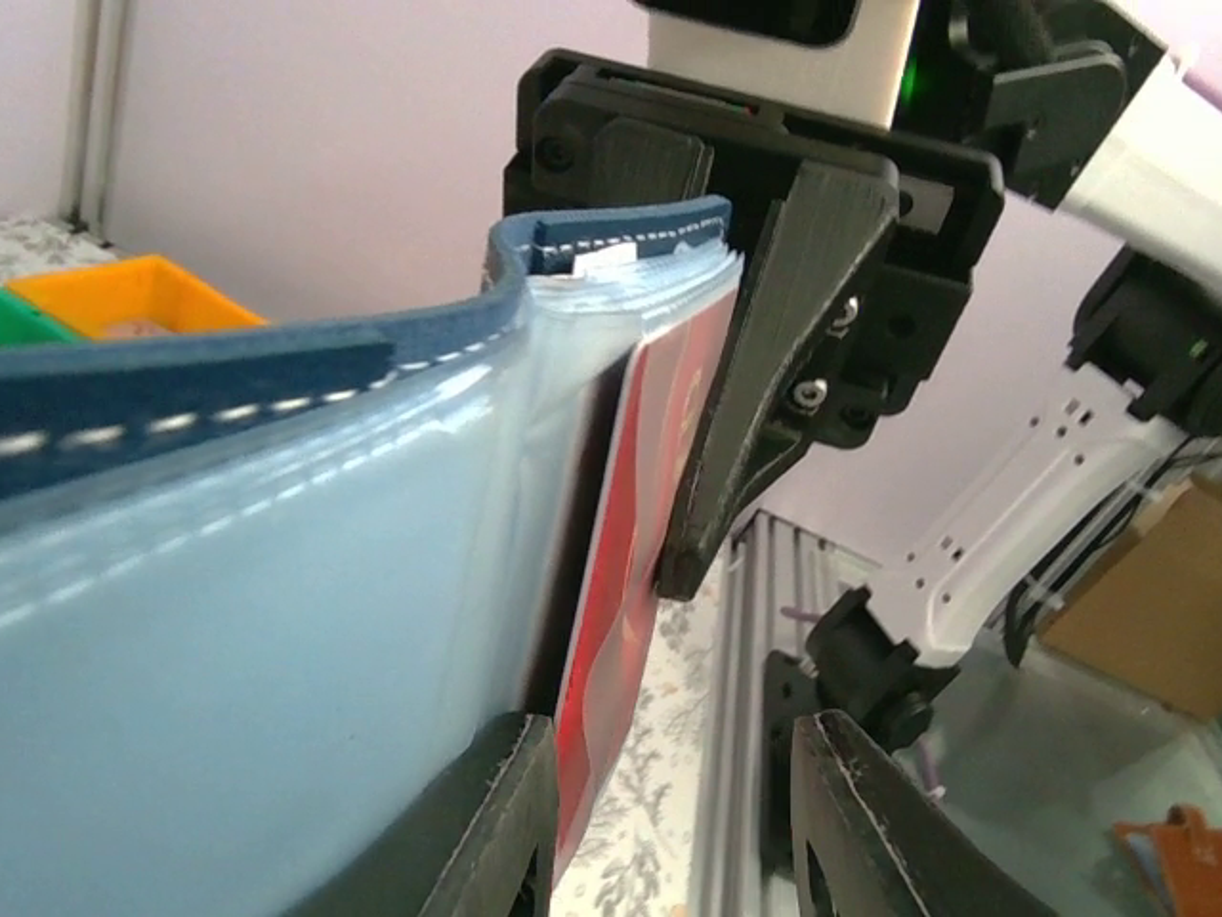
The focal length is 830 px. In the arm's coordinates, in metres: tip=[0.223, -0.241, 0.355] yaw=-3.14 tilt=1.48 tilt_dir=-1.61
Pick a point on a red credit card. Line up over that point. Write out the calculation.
Red credit card: pixel (604, 705)
Where the gripper would land: below the picture
Gap right in the picture ≈ -0.004 m
Gap up in the picture ≈ 0.019 m
Picture right, in the arm's axes = (cos(yaw), sin(yaw)) = (cos(-3.14), sin(-3.14)) = (-1.000, -0.002)
Picture up, in the arm's axes = (-sin(yaw), cos(yaw)) = (0.002, -1.000)
Move = gap right × picture right + gap up × picture up = -0.004 × (-1.000, -0.002) + 0.019 × (0.002, -1.000) = (0.004, -0.019) m
Target = tip + move = (0.223, -0.241) + (0.004, -0.019) = (0.227, -0.260) m
Length of the move = √(0.004² + (-0.019)²) = 0.019 m
Lined up already (within 0.02 m)? 0.019 < 0.02, so yes
